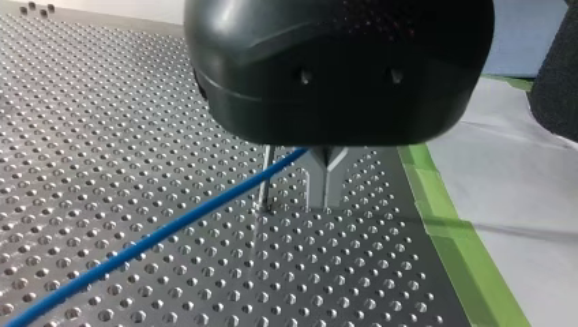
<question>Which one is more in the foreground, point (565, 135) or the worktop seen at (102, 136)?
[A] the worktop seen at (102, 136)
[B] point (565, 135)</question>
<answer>[A] the worktop seen at (102, 136)</answer>
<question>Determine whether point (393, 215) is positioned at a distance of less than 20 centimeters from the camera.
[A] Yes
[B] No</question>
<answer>[B] No</answer>
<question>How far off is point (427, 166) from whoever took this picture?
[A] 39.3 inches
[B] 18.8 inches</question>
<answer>[B] 18.8 inches</answer>
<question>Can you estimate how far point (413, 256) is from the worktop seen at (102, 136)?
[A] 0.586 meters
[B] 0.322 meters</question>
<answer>[B] 0.322 meters</answer>
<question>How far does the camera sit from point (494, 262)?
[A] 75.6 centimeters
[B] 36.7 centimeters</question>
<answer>[B] 36.7 centimeters</answer>
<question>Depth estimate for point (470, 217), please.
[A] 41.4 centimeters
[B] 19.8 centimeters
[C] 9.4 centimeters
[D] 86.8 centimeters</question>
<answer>[A] 41.4 centimeters</answer>
